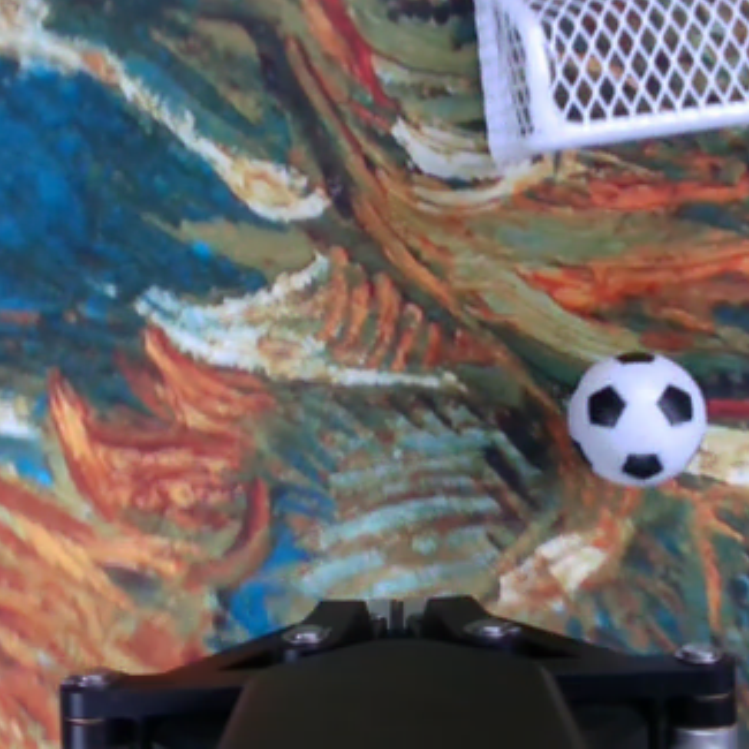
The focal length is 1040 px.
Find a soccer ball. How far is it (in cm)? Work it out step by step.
Position in the image: (639, 418)
Endpoints: (568, 419), (706, 419)
Size in pixels = 706 - 568 = 138 px
Actual size: about 3.5 cm
Distance from the camera = focal length * actual size / size in pixels = 1040 * 3.5 / 138 = 26.4 cm
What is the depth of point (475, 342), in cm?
29.0
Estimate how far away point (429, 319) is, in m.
0.289
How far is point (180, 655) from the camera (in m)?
0.294
